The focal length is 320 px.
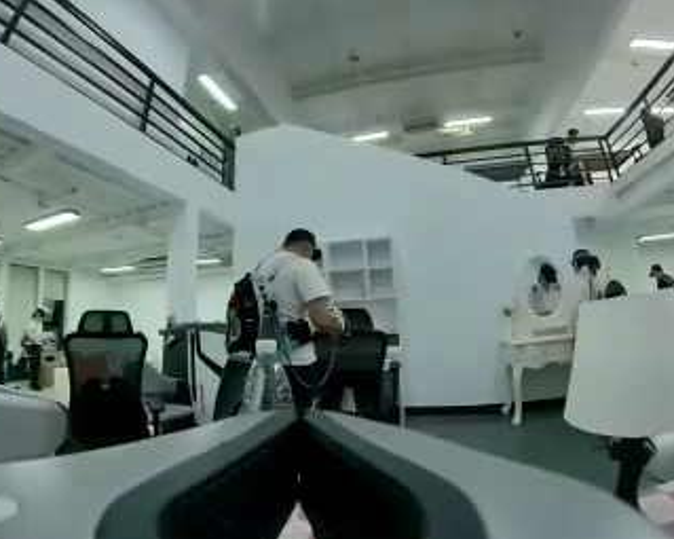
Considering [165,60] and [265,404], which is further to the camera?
[165,60]

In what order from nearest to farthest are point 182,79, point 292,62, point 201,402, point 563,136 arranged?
point 201,402, point 182,79, point 292,62, point 563,136

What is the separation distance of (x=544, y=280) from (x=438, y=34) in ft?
14.571

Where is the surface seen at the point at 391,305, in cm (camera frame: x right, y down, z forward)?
(52.0, 33.9, 300.2)

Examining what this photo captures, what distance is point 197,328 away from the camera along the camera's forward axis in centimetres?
223.7

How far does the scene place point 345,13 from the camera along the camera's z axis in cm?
411.9

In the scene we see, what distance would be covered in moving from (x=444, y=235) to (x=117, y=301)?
6.085m

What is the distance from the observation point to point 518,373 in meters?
2.423

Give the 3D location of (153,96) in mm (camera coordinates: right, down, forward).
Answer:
(-1748, -1680, 2533)

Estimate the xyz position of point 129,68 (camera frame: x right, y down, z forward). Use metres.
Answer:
(-1.915, -1.900, 2.317)

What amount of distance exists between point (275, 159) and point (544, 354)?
3354 millimetres

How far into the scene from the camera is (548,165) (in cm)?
431.5

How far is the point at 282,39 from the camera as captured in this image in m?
4.503

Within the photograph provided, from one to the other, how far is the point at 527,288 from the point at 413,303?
1103 mm

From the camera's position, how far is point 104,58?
6.323 ft

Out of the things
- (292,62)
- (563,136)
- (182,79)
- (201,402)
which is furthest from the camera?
(563,136)

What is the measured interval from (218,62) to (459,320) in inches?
170.38

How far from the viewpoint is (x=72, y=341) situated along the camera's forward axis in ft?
4.652

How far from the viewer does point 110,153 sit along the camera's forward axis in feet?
6.457

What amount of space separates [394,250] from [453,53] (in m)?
4.482

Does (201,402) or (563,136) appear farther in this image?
(563,136)

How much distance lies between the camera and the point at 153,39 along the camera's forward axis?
2.600 meters

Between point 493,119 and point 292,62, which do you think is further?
point 493,119
